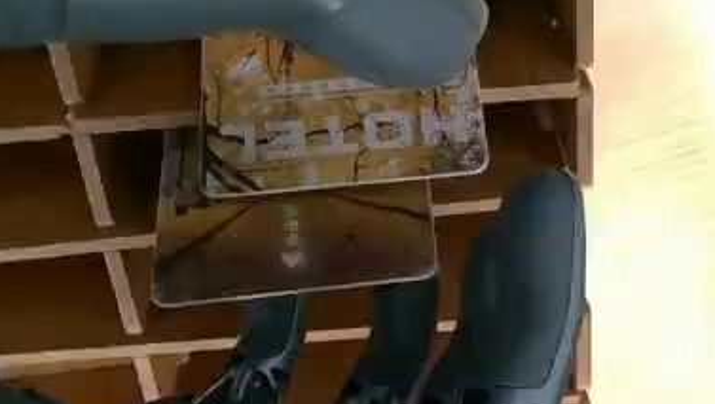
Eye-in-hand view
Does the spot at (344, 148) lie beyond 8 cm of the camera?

Yes

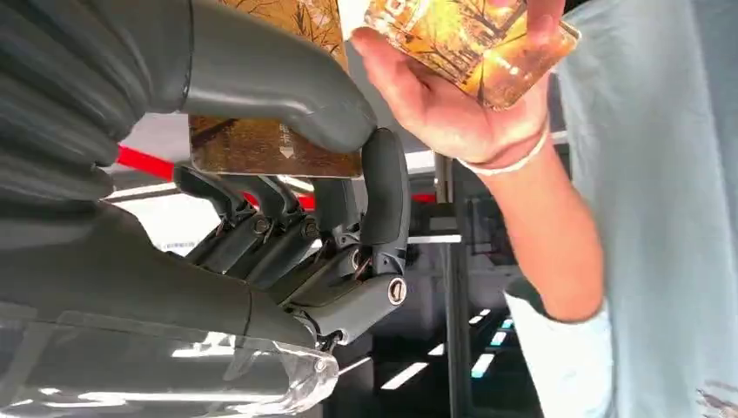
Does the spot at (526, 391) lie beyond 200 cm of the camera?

Yes

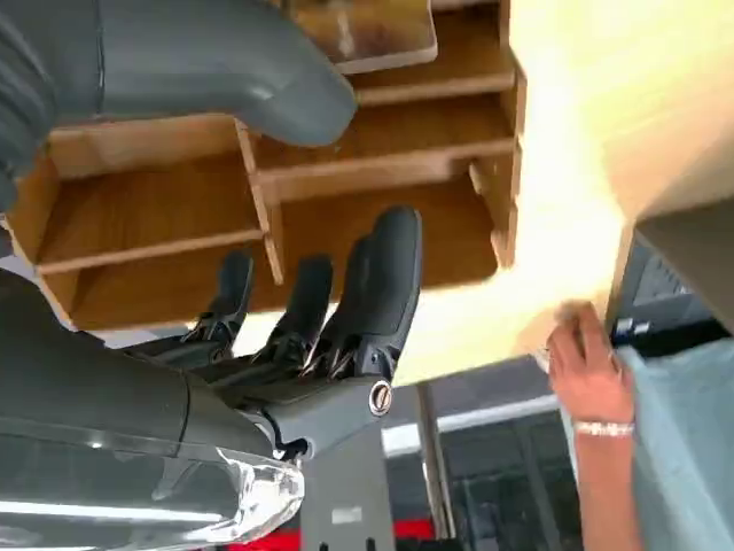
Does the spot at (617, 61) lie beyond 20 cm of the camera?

Yes

